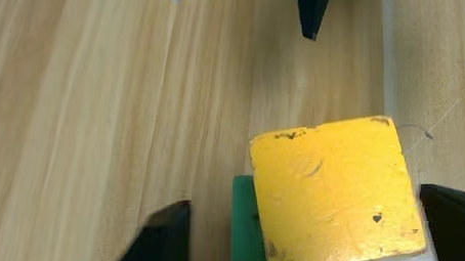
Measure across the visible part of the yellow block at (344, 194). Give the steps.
Physical span ~ 4.4 cm
Endpoints: (259, 210), (410, 183)
Span in pixels = sqrt((410 - 259)**2 + (210 - 183)**2) = 153 px
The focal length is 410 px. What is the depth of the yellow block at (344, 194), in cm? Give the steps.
Distance from the camera = focal length * physical span / span in pixels = 410 * 4.4 / 153 = 11.8 cm
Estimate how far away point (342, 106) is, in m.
0.24
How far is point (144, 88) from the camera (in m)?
0.25
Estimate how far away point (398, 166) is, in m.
0.12
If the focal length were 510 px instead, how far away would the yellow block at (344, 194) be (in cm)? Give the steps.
Distance from the camera = focal length * physical span / span in pixels = 510 * 4.4 / 153 = 14.7 cm
